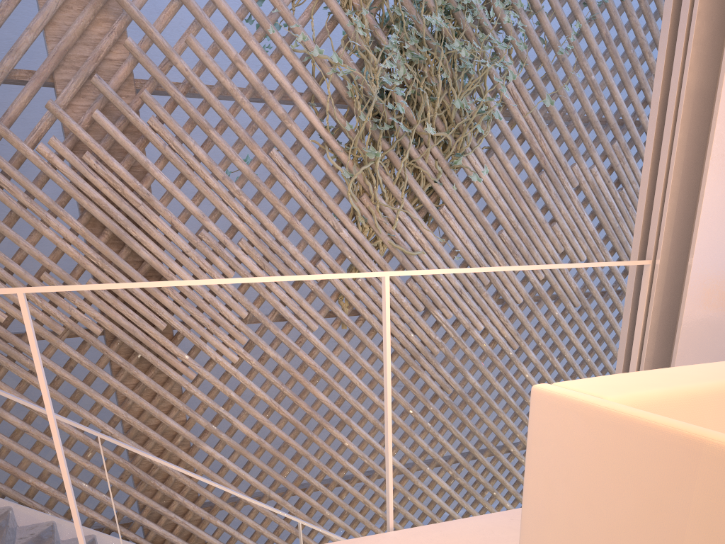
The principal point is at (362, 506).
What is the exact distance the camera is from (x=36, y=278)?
1953mm

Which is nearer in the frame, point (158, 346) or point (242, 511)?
point (158, 346)

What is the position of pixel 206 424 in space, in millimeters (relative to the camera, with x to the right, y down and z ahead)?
(-631, -330, 2356)

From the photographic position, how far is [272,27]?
195 cm

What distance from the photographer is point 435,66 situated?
2301 mm

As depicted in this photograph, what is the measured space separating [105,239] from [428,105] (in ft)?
4.31

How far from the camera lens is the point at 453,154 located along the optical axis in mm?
2425

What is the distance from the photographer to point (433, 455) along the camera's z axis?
9.50 feet

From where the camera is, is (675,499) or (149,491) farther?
(149,491)

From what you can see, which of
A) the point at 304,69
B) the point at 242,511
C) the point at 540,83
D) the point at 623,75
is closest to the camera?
the point at 304,69

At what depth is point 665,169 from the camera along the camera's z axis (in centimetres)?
110

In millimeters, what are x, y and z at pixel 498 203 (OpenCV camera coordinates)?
(607, -1347, 2593)

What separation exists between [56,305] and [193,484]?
81 centimetres

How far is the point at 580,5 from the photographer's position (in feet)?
8.22

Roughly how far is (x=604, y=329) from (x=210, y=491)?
86.9 inches

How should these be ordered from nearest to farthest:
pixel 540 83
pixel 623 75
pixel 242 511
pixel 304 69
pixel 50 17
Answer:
pixel 50 17 → pixel 304 69 → pixel 540 83 → pixel 623 75 → pixel 242 511

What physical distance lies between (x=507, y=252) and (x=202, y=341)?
1460 mm

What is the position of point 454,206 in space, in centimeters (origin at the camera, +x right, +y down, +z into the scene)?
(39, -128, 250)

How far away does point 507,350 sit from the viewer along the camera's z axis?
9.43ft

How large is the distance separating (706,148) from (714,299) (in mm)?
276

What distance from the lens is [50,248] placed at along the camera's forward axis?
10.6 feet

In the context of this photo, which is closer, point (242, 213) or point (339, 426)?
point (242, 213)

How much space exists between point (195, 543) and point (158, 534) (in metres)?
0.21
